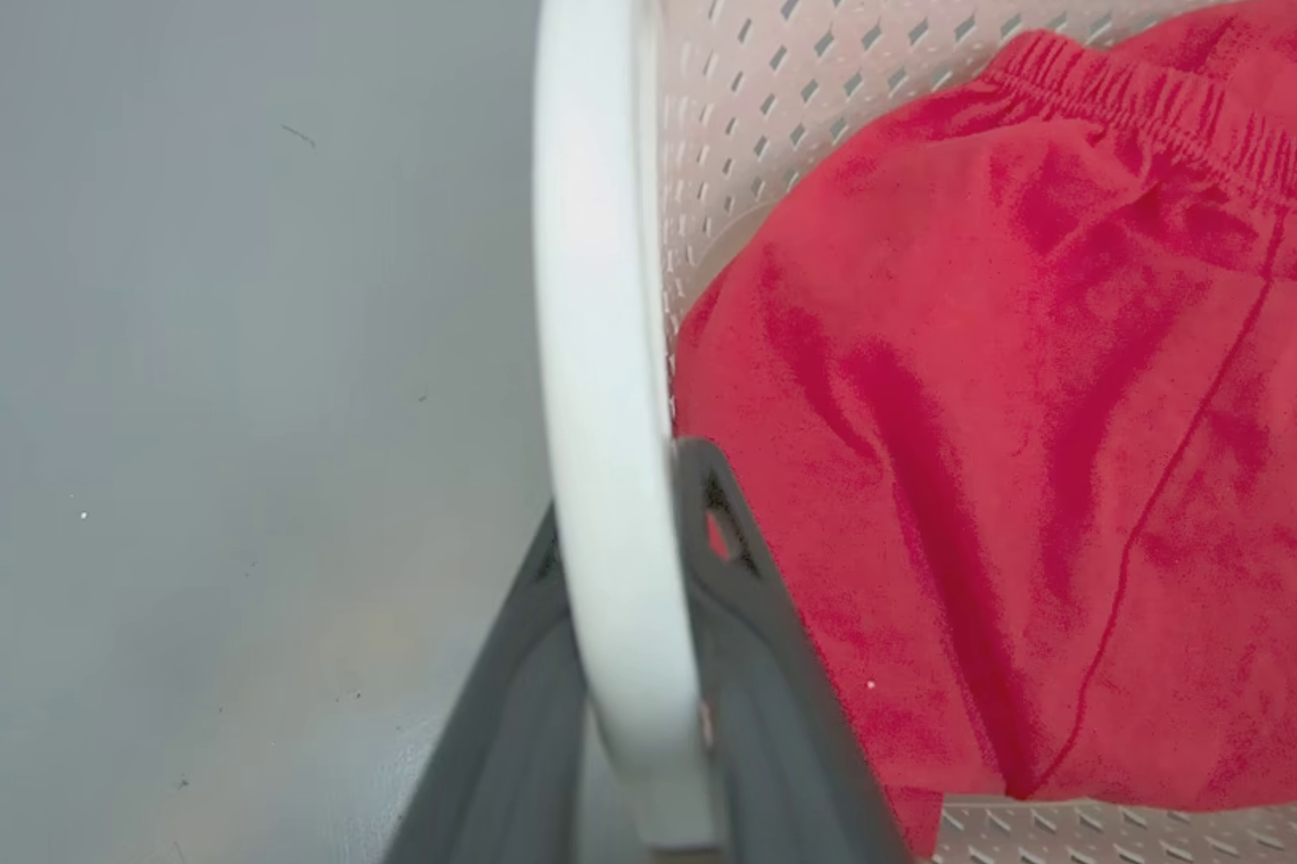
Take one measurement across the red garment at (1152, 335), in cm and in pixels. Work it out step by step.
Real size ≈ 16.1 cm
Edges: (1117, 43), (1210, 809)
Size in the image = sqrt((1210 - 1117)^2 + (809 - 43)^2) = 772 px
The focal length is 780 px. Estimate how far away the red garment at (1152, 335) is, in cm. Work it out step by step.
Depth = focal length * real size / size in the image = 780 * 16.1 / 772 = 16.3 cm
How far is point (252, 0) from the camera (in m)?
0.379
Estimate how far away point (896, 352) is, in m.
0.155
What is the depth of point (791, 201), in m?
0.169
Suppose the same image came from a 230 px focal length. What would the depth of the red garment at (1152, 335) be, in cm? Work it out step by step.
Depth = focal length * real size / size in the image = 230 * 16.1 / 772 = 4.8 cm
